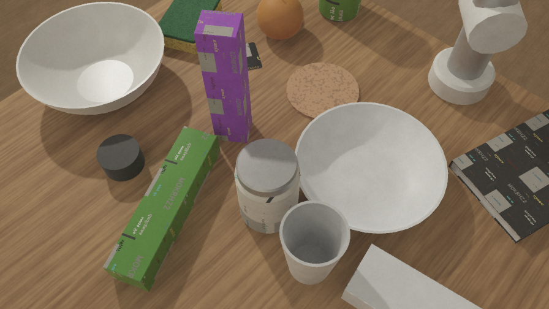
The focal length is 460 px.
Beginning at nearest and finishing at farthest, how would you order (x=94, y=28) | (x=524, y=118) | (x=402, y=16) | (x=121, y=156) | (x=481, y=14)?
(x=481, y=14), (x=121, y=156), (x=524, y=118), (x=94, y=28), (x=402, y=16)

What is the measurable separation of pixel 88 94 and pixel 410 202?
1.512ft

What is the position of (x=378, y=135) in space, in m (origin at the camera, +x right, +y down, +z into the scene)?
(0.137, -0.025, 0.606)

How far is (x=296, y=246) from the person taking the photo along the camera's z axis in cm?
52.7

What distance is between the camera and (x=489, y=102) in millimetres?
649

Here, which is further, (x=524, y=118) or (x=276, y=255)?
(x=524, y=118)

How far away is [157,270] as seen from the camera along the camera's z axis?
0.517m

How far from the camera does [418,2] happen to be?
2016mm

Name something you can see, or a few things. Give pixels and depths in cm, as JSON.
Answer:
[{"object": "cap", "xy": [121, 157], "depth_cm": 57.1}, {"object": "jar", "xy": [266, 183], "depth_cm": 46.2}, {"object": "coaster", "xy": [320, 88], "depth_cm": 65.9}, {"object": "cup", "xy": [314, 240], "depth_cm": 52.5}]

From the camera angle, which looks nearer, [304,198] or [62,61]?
[304,198]

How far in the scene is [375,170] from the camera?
58.7 cm

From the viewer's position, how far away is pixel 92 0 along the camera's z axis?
204.1 cm

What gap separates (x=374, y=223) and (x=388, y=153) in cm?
10.8

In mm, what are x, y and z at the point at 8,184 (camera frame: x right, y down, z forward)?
(-336, 38, 586)

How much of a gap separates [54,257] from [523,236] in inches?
21.17

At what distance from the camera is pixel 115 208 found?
0.567m

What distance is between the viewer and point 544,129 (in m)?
0.605

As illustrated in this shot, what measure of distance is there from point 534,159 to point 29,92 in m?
0.639
